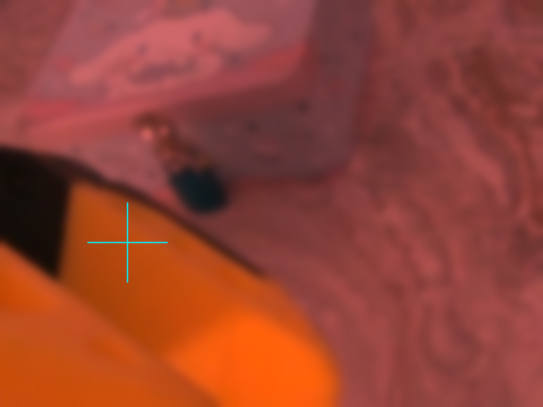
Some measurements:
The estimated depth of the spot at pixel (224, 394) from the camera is 12.5 cm.
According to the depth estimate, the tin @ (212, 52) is 40.0 cm from the camera.
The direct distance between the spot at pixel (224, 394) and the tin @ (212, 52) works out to 29.5 cm.
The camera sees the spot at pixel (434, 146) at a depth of 39.9 cm.
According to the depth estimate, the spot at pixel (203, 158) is 42.4 cm from the camera.
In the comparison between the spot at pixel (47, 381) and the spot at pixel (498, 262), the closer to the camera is the spot at pixel (47, 381).
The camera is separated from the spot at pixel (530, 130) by 37.7 cm.
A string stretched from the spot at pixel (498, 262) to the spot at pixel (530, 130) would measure 7.7 cm.
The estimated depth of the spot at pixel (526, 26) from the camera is 42.3 cm.
